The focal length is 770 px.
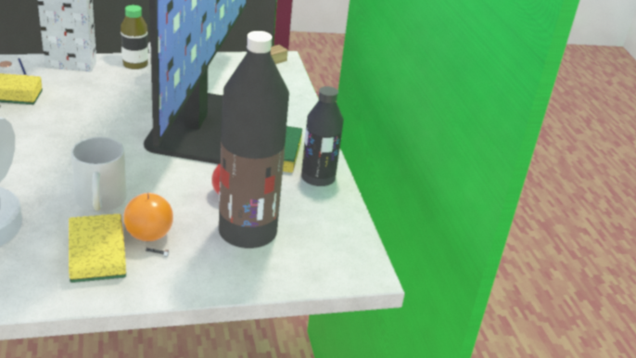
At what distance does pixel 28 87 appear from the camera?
1.361 meters

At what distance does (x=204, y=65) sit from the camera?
1.258m

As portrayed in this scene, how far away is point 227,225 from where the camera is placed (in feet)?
3.594

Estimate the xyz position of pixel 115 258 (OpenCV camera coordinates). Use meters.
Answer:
(-0.271, 0.106, 1.024)

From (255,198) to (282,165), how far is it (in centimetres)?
5.8

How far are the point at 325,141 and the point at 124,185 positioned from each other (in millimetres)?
315

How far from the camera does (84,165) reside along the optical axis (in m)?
1.094

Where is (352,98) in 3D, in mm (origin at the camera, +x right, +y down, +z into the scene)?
(74, -171, 1638)

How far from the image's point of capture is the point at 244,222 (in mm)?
1079

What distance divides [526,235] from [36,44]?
1700 mm

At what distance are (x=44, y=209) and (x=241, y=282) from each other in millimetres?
328

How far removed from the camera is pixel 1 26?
1811 millimetres

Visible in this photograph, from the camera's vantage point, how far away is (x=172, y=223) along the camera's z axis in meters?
1.137

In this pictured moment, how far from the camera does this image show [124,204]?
45.72 inches

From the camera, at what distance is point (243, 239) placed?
3.600 ft

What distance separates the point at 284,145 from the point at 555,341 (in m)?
1.509

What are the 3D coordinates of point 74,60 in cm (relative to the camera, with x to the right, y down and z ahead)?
(-47.3, -23.0, 148.0)
